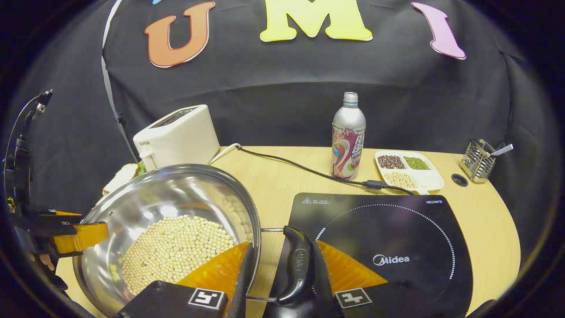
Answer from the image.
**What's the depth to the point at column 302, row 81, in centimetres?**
About 54.6 centimetres.

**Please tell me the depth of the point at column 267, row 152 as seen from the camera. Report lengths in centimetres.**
51.0 centimetres or so.

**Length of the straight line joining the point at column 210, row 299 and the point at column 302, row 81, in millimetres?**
It's about 608 millimetres.

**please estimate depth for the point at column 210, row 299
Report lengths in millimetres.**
About 55 millimetres.

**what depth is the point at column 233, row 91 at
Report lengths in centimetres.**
The depth is 58.7 centimetres.

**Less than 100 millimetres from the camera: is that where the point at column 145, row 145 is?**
no

